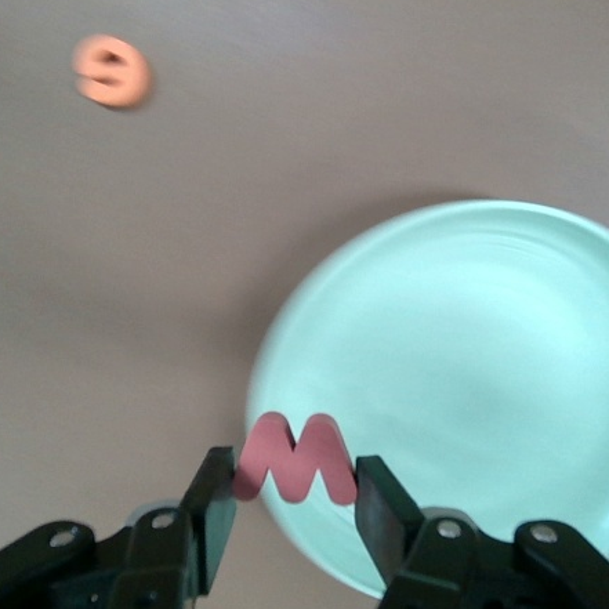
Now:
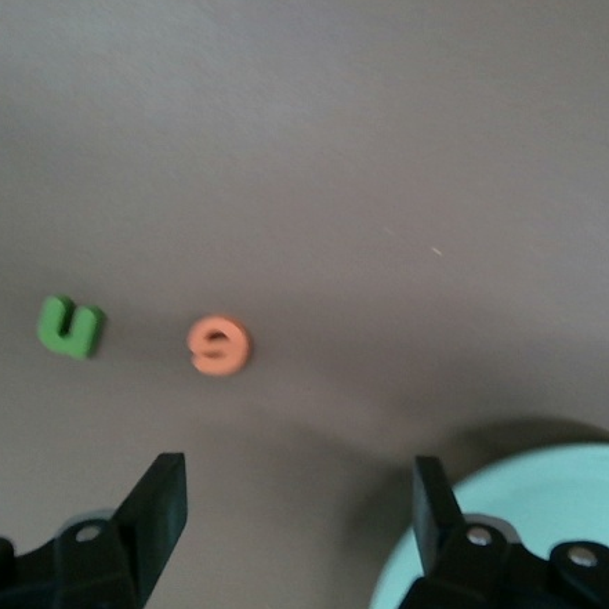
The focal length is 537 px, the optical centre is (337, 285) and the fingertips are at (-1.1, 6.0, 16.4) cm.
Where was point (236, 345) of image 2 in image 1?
[133, 73]
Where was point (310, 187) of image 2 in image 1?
out of view
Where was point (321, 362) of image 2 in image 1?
[226, 102]
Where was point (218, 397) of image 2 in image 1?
[113, 130]
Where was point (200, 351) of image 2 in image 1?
[91, 74]
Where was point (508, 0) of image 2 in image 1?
out of view
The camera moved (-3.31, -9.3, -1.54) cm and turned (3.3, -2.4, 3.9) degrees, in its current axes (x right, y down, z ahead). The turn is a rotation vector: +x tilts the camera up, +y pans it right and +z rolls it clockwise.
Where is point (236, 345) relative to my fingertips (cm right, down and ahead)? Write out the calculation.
Same point in image 1: (133, 73)
Lens distortion: small
With the camera's turn undone = (133, 73) rotated by (-3.3, 2.4, -3.9) degrees = (150, 124)
Shift in y = 124 - 345 = -221 px
Pixels from centre = 124 - 285 = -161 px
Depth = (focal length * move down - pixels from centre * move ahead) / shift = (537 * (-9.3) - (-161) * (-1.54)) / (-221) = (-4994.1 - 247.94) / (-221) = -5242.04 / (-221) = 23.7 cm
Right of the camera = (x - centre x) * depth / focal length = (236 - 337) * 23.7 / 537 = -4.5 cm
Down from the camera = (y - centre y) * depth / focal length = (345 - 285) * 23.7 / 537 = 2.6 cm
From the fingertips = (right, down, depth) - fingertips = (-4.5, 2.6, 23.7) - (-1.1, 6.0, 16.4) = (-3.4, -3.4, 7.3) cm
Between the fingers? no
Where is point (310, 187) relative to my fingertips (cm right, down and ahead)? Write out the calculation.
Same point in image 1: out of view, so can't triangulate
Depth ≈ 23.6 cm
Right of the camera = (x - centre x) * depth / focal length = (310 - 337) * 23.6 / 537 = -1.2 cm
Down from the camera = (y - centre y) * depth / focal length = (187 - 285) * 23.6 / 537 = -4.3 cm
From the fingertips = (right, down, depth) - fingertips = (-1.2, -4.3, 23.6) - (-1.1, 6.0, 16.4) = (-0.1, -10.3, 7.2) cm
Between the fingers? no
